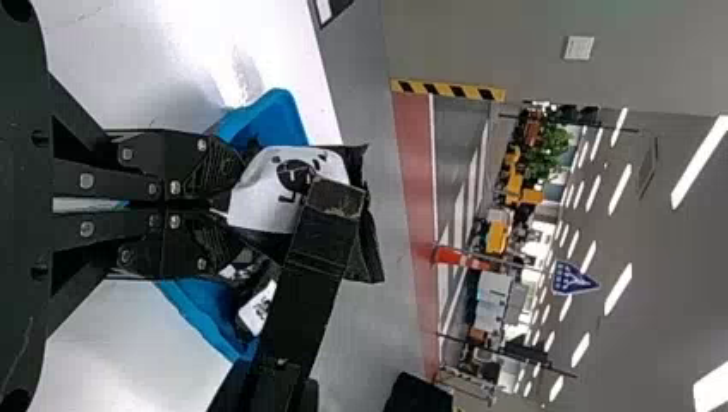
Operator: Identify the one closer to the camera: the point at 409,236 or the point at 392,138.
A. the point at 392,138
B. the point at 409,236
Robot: A
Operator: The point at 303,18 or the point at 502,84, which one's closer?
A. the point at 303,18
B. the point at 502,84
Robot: A
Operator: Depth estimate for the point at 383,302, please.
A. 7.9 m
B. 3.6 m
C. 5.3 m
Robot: B
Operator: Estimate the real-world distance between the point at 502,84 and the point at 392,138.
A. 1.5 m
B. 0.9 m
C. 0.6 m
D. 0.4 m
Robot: B
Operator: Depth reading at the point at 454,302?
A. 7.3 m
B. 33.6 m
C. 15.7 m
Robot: A
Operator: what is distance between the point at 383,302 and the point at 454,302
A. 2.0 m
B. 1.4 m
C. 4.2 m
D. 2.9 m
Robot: C
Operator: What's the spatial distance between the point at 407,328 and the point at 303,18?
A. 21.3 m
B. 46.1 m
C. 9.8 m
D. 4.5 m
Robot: D
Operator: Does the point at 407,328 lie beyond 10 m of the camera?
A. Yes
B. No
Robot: B
